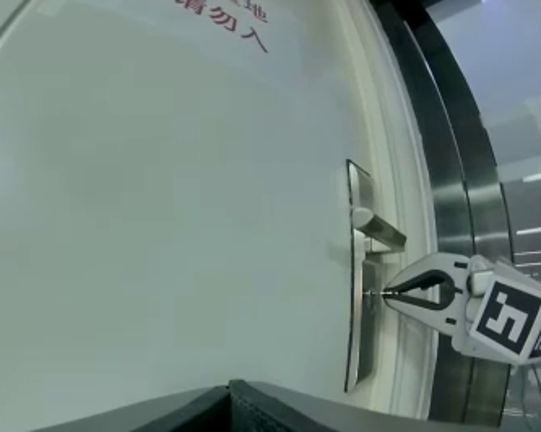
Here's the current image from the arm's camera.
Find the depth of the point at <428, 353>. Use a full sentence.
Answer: The camera sees the point at <428, 353> at a depth of 359mm.
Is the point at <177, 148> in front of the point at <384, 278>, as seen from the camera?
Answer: yes
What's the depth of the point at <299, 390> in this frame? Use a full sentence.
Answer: From the look of it, the point at <299, 390> is 218mm from the camera.
